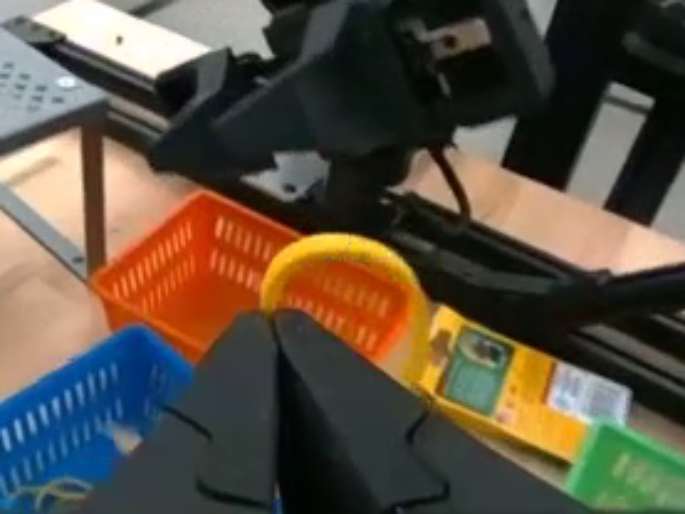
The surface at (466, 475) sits 0.067 metres from the camera.
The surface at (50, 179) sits 0.567 metres from the camera.
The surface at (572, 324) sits 0.499 metres from the camera.
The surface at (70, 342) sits 0.456 metres from the camera.
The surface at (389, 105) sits 0.307 metres from the camera.
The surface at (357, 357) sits 0.092 metres from the camera.
